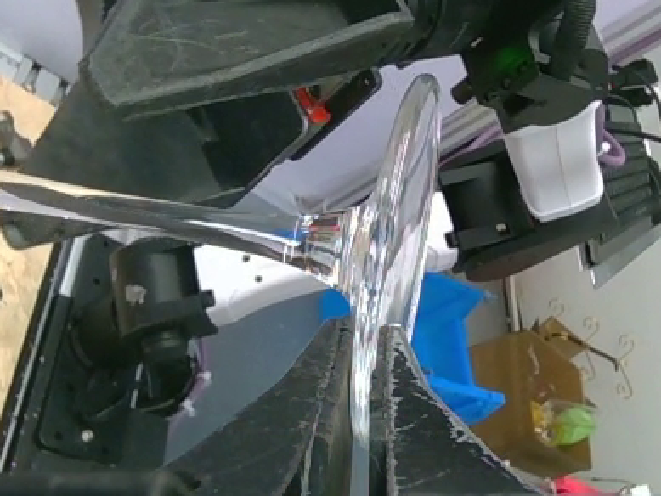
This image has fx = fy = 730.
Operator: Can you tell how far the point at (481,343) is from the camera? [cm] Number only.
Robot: 204.0
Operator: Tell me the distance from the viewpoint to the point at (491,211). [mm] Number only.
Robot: 549
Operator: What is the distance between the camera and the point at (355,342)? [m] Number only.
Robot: 0.128
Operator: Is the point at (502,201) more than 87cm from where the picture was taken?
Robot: No.
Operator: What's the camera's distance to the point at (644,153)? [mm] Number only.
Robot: 962
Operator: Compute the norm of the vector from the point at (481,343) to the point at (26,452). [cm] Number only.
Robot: 161.3
